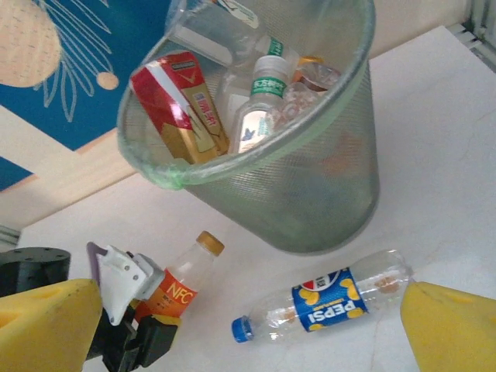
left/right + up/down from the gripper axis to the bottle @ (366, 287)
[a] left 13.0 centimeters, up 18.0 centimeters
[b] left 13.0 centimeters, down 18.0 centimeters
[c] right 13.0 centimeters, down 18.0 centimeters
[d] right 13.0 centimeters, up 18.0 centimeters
c
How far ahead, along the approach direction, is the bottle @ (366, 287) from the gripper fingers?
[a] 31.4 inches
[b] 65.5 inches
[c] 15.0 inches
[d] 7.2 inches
d
